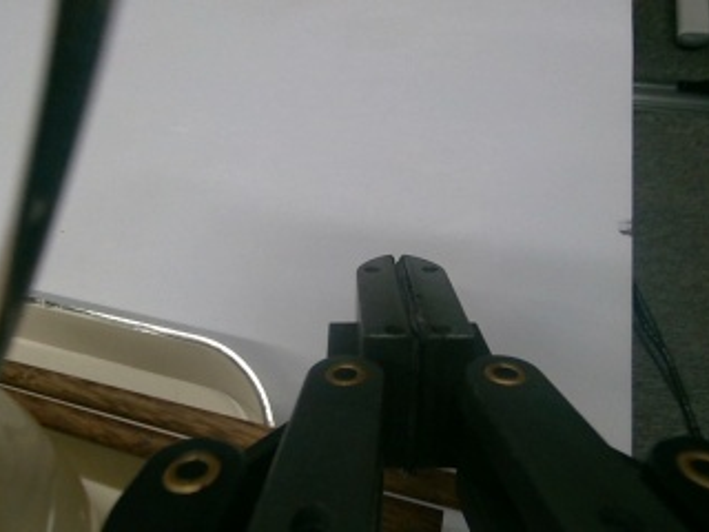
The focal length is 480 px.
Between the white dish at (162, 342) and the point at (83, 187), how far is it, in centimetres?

9.1

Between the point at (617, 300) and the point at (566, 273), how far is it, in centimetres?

1.5

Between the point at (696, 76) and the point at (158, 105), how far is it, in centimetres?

128.7

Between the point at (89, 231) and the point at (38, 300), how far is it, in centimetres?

3.0

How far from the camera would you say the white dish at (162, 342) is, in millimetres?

133

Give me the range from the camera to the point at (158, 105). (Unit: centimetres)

20.6

